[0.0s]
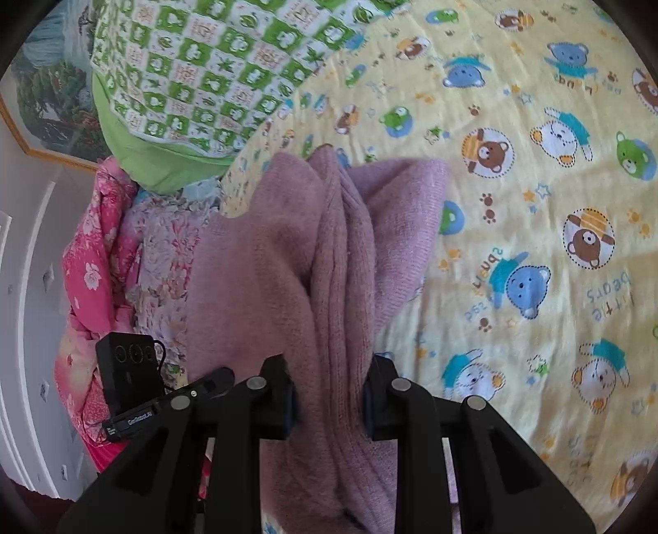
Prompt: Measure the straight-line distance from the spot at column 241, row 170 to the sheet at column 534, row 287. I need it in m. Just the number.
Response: 0.437

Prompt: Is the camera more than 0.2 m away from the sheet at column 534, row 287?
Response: No

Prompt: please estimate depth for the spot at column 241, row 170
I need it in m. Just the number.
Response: 0.401

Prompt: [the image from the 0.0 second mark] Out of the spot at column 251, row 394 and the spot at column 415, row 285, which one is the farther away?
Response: spot at column 415, row 285

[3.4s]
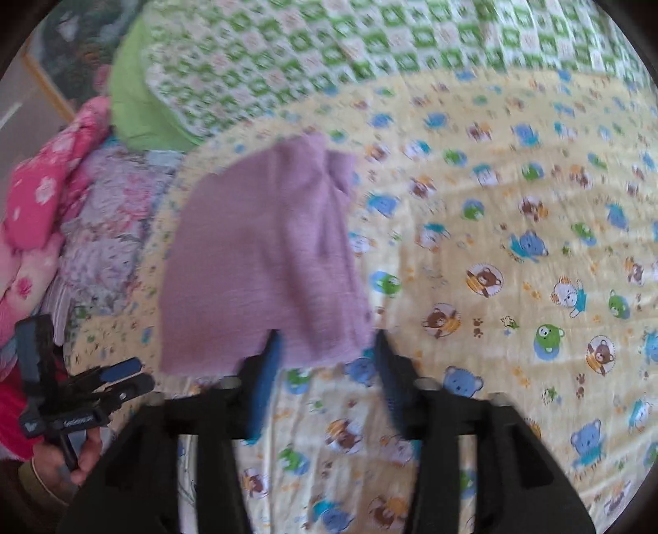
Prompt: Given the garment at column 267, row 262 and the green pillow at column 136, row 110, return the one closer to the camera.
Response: garment

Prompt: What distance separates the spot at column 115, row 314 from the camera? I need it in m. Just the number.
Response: 0.419

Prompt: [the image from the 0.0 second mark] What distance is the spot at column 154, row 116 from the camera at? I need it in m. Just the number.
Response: 0.293

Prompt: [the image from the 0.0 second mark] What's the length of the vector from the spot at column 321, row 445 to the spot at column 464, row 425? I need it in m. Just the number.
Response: 0.055

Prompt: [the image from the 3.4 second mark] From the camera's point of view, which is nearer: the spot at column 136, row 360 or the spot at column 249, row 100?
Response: spot at column 136, row 360

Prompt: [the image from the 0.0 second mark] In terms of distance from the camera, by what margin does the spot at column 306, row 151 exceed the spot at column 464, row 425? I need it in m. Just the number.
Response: 0.179

